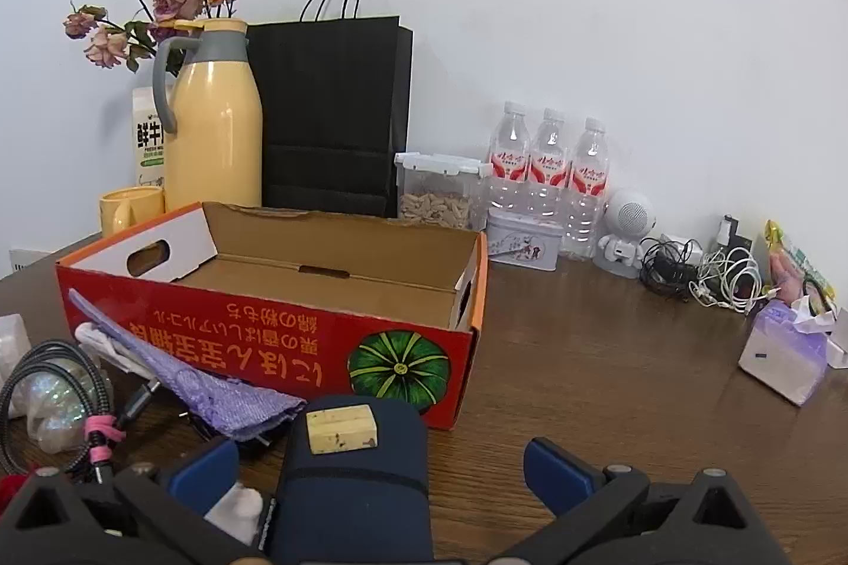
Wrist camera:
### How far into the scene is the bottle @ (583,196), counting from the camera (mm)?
585 mm

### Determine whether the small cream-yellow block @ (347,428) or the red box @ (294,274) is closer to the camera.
the small cream-yellow block

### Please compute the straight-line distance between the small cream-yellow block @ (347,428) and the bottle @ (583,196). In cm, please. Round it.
56 cm

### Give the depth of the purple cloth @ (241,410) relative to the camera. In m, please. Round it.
0.21 m

